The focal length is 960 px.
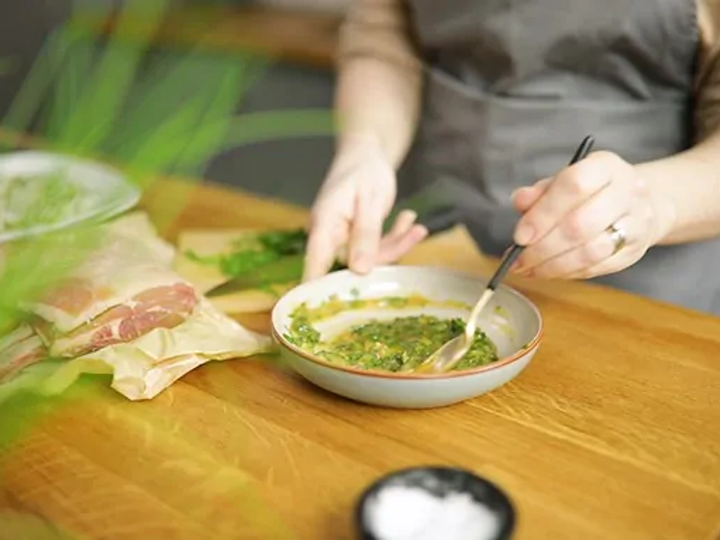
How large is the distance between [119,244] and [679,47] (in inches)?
28.8

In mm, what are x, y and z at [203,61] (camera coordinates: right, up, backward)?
(-91, 122, -563)

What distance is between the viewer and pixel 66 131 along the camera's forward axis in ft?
1.78

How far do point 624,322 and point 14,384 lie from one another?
612mm

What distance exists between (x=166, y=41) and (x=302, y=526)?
6.49ft

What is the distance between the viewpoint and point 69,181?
134 cm

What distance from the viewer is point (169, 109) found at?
24.9 inches

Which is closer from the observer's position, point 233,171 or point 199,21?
point 199,21

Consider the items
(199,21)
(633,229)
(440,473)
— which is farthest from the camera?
(633,229)

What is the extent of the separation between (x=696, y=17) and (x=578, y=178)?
42cm

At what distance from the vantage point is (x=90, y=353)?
0.90 metres

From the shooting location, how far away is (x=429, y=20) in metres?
1.37

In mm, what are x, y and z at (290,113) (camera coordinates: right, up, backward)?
(-176, 399, -2458)

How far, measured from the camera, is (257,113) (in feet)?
8.52

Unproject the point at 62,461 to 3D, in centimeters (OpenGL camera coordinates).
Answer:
(-24, -16, -79)

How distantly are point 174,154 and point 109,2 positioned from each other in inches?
103

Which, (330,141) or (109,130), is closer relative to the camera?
(109,130)

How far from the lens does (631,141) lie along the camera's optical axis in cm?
130

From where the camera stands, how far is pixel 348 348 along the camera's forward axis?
0.94 metres

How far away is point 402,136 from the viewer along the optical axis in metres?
1.40

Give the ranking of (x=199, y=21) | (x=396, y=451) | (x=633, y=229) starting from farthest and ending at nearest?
(x=633, y=229)
(x=396, y=451)
(x=199, y=21)

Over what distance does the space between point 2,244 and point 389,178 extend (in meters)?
0.46

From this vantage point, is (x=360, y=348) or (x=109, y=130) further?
(x=360, y=348)
